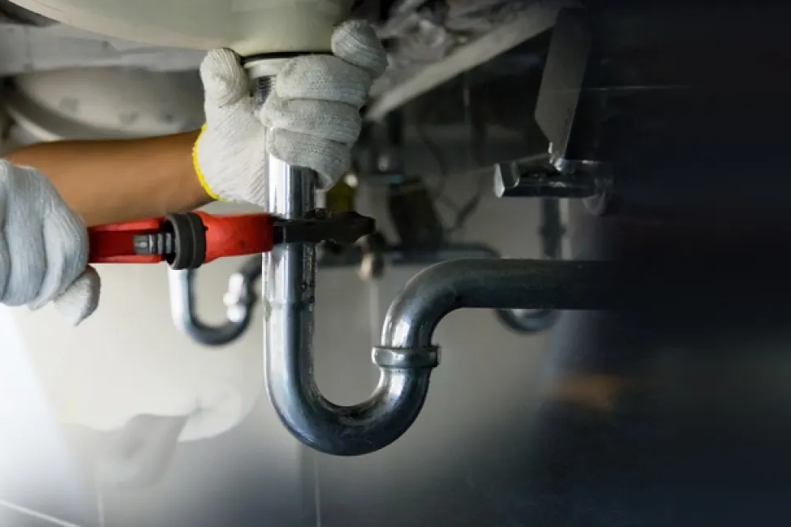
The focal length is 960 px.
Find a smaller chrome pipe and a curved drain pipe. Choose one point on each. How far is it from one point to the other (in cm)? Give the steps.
Smaller chrome pipe: at (231, 299), depth ≈ 120.4 cm
Curved drain pipe: at (398, 326), depth ≈ 71.7 cm
Offset across the image ≈ 24.5 cm
Depth offset = 120.4 - 71.7 = 48.7 cm
Straight-line distance = √(offset across the image² + depth offset²) = √(24.5² + 48.7²) = 54.5 cm
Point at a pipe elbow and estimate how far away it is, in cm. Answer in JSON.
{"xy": [358, 417], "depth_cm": 74.1}
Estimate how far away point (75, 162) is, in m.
0.990
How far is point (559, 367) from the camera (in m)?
0.880
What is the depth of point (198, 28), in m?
0.710
